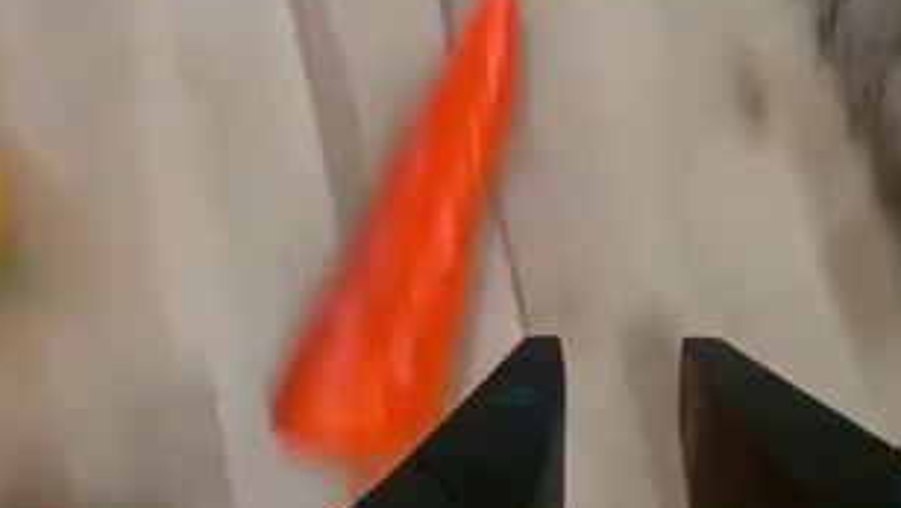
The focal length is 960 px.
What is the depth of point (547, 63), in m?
0.280
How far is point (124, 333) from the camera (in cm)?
26.3
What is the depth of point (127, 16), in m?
0.279
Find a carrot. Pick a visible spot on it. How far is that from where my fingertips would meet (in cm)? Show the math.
Where the fingertips would meet: pixel (648, 391), depth: about 10.9 cm
Carrot: pixel (397, 262), depth: about 24.0 cm
Forward = object depth - fingertip depth = 24.0 - 10.9 = 13.1 cm
Right of the fingertips: about -5.0 cm
Down from the fingertips: about -1.0 cm
Straight-line distance = sqrt(forward^2 + right^2 + down^2) = sqrt(13.1^2 + (-5.0)^2 + (-1.0)^2) = 14.1 cm
